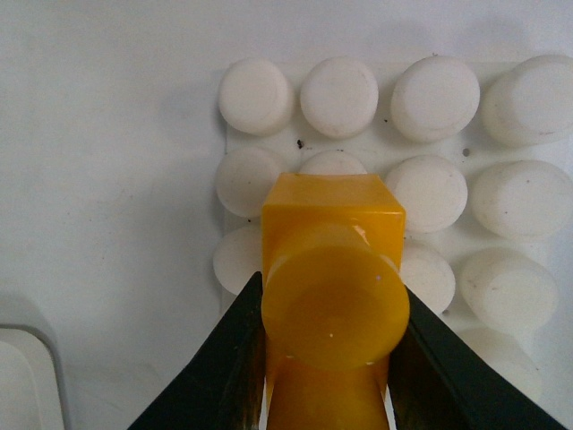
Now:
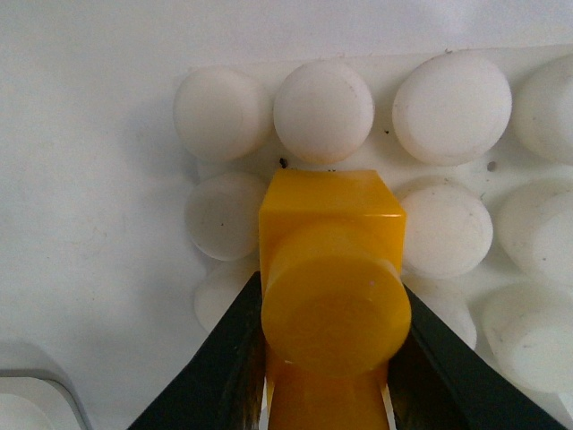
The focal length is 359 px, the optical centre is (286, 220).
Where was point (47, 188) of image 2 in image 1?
[86, 149]
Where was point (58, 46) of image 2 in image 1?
[129, 32]
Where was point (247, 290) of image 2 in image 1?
on the gripper
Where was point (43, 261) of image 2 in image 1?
[62, 216]
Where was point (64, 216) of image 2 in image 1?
[95, 176]
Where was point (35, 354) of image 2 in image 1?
[26, 310]
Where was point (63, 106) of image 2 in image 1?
[120, 80]
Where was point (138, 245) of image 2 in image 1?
[159, 209]
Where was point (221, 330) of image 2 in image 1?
on the gripper
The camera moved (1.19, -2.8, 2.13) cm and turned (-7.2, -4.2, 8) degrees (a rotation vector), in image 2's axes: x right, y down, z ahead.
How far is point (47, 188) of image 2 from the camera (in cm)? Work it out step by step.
In image 1: (86, 149)
Lens distortion: small
With the camera's turn undone = (86, 149) rotated by (7.2, 4.2, -8) degrees = (103, 131)
Shift in y = 131 - 188 = -57 px
Pixels from centre = 131 - 220 = -89 px
Depth = (focal length * move down - pixels from centre * move ahead) / shift = (359 * (-2.8) - (-89) * 2.13) / (-57) = (-1005.2 - (-189.57)) / (-57) = -815.63 / (-57) = 14.3 cm
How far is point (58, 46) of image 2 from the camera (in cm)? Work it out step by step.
In image 1: (129, 32)
Lens distortion: small
With the camera's turn undone = (129, 32) rotated by (7.2, 4.2, -8) degrees = (121, 2)
Shift in x = 121 - 58 = 63 px
Pixels from centre = 121 - 286 = -165 px
Depth = (focal length * move right - pixels from centre * move ahead) / shift = (359 * 1.19 - (-165) * 2.13) / 63 = (427.21 - (-351.45)) / 63 = 778.66 / 63 = 12.4 cm
